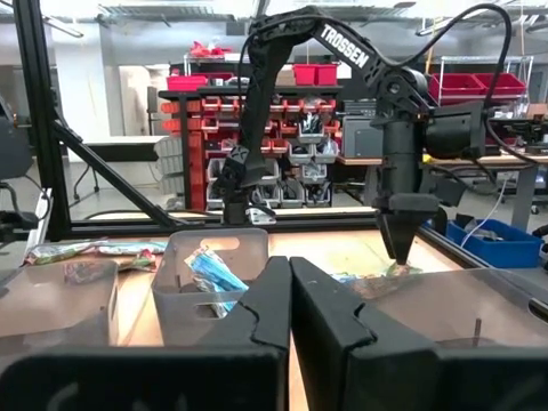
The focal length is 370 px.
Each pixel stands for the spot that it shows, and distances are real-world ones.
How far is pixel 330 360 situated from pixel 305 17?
60.0cm

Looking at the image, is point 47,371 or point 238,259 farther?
point 238,259

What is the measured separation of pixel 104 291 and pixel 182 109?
222.7 cm

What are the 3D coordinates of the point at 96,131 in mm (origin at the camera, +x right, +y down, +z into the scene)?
(-2269, -940, 4593)

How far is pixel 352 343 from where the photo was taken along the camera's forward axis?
59 mm

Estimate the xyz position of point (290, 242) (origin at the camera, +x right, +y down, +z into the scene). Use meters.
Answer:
(0.031, 0.072, 0.720)

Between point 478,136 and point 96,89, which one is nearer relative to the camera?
point 478,136

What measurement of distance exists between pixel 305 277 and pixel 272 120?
2.36 metres

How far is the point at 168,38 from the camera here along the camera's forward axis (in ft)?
14.83

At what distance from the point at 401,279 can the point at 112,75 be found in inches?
196.52

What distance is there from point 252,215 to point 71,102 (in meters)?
4.68

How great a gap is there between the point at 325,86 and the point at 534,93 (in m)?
3.88

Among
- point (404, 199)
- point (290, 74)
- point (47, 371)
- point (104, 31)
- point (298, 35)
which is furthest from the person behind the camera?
point (104, 31)

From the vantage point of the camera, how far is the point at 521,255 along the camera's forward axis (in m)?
2.52

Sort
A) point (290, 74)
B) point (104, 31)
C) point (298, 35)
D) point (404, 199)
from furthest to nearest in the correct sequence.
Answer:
point (104, 31) > point (290, 74) > point (298, 35) > point (404, 199)

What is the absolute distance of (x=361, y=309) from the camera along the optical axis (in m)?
0.07

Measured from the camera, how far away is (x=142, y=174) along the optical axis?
440.9cm

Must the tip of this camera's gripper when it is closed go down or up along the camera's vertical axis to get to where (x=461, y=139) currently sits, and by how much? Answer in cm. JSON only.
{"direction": "up", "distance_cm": 10.4}

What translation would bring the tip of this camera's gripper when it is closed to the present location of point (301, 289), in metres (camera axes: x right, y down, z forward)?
(0.002, 0.000, -0.026)

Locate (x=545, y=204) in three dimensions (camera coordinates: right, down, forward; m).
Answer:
(2.578, -0.005, 3.653)

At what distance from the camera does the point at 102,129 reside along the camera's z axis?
4.60 m

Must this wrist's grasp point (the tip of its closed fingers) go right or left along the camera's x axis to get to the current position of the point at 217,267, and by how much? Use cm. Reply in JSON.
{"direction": "left", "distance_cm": 8.3}

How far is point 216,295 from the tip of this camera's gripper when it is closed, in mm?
264

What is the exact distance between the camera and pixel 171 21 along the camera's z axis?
443.7 centimetres

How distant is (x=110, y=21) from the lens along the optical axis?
14.547ft

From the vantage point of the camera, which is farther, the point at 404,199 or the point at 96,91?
the point at 96,91

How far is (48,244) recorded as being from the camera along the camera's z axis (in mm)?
651
